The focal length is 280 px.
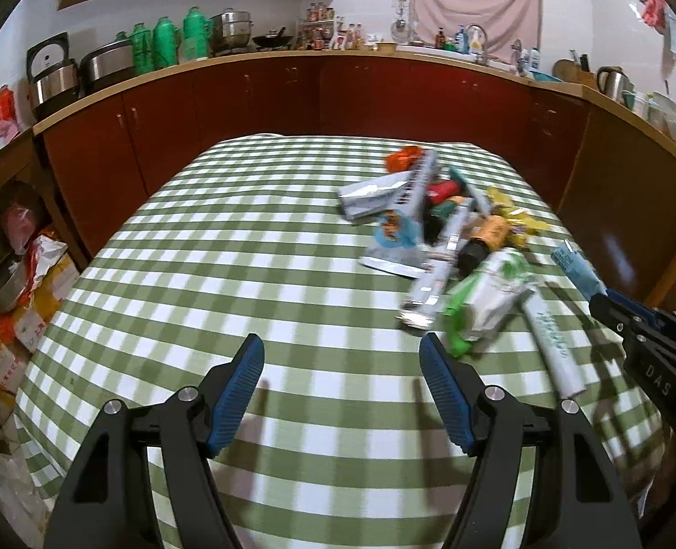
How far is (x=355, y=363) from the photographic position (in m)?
0.136

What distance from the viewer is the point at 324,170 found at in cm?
30.8

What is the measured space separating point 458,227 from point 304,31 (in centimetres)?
256.0

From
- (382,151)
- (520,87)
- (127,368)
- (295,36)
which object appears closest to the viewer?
(127,368)

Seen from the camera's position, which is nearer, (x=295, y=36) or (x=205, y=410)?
(x=205, y=410)

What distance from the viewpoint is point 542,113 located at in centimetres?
84.3

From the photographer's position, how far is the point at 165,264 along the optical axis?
19.2 cm

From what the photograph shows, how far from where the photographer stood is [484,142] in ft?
4.852

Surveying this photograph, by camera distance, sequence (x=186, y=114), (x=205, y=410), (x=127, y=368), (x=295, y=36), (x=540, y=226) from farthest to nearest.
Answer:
(x=295, y=36)
(x=186, y=114)
(x=540, y=226)
(x=127, y=368)
(x=205, y=410)

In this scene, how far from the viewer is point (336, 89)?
1.674 metres

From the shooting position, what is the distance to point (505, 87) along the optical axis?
1.172 metres

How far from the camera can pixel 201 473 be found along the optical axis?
0.152ft

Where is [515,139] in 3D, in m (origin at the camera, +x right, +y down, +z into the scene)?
(1.128, -0.851, 1.361)

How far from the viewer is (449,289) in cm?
17.2

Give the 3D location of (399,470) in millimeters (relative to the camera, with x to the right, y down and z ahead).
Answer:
(26, 84, 97)

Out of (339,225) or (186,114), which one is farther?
(186,114)

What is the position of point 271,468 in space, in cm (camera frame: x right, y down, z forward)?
(-2.9, 8.4, 9.7)

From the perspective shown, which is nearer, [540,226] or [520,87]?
[540,226]

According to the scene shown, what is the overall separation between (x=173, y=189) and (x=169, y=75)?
1.003 metres

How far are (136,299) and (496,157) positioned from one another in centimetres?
51.5

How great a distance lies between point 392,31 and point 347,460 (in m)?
2.558

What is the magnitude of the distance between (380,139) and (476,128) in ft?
4.913

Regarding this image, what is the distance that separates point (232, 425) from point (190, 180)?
32.5cm
